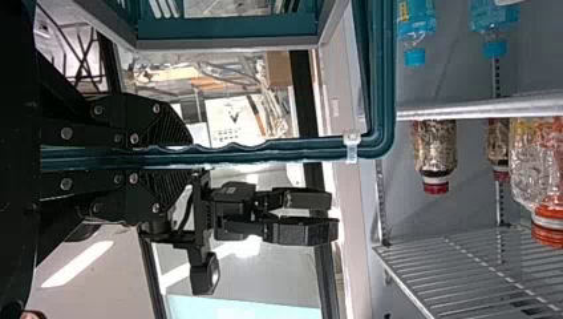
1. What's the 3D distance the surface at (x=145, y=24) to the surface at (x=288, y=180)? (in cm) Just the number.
102.5
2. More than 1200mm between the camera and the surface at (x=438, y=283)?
No.
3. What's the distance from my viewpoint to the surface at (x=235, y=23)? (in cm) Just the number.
25.9
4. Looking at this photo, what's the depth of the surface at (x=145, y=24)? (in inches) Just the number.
9.9
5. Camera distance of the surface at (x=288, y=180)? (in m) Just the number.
1.243
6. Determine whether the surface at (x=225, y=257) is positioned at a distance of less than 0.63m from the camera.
No.
